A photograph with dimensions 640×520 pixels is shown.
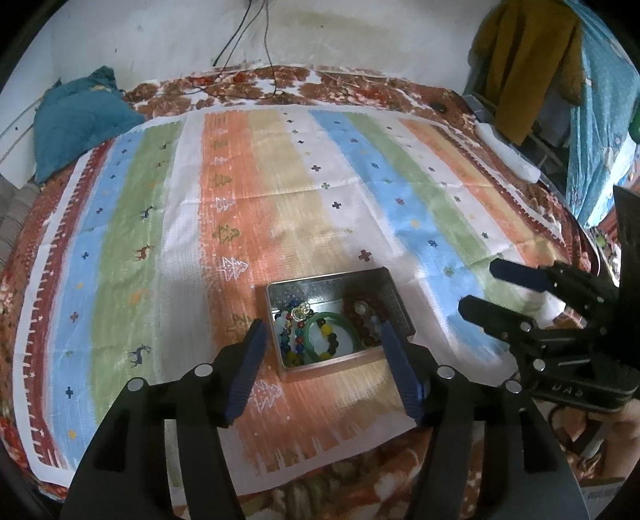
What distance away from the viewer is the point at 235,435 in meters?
0.19

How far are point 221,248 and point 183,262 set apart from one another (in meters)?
0.06

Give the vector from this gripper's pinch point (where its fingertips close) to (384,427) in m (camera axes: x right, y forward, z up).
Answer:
(0.055, 0.053, -0.113)

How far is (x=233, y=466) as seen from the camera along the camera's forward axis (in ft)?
0.56

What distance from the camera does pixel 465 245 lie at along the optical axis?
0.43m

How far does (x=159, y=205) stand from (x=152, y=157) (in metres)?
0.19

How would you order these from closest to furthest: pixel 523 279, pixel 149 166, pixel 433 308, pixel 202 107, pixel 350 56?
pixel 523 279, pixel 433 308, pixel 149 166, pixel 202 107, pixel 350 56

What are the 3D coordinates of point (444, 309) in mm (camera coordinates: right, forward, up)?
(178, 329, -67)

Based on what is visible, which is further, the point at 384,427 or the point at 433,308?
the point at 433,308

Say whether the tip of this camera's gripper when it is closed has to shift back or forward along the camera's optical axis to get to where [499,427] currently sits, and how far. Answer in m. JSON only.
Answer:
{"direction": "back", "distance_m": 0.085}

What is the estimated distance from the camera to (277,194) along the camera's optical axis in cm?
41.2

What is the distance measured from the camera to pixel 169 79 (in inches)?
24.22

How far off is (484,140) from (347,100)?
67.3 centimetres

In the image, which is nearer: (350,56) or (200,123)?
(200,123)

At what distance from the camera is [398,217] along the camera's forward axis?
1.421 ft

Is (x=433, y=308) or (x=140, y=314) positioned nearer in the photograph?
(x=140, y=314)

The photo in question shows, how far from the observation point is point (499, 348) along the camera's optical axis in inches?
10.88

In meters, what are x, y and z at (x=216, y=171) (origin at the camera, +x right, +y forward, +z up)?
(-0.209, 0.419, 0.180)

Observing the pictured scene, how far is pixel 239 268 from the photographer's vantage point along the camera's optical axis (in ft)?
1.02

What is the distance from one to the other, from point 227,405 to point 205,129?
2.108ft

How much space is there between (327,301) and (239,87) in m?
0.83

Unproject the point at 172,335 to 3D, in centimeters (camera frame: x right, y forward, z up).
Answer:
(-17.7, 23.8, -8.3)

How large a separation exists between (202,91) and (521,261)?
108.5 centimetres

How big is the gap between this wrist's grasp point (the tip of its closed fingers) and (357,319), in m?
0.18

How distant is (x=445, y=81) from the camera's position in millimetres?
962

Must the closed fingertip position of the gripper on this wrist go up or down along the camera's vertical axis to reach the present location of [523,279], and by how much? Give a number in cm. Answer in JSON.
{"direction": "up", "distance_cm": 2.2}

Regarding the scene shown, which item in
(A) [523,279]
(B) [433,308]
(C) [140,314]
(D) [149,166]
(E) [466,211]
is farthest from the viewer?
(E) [466,211]
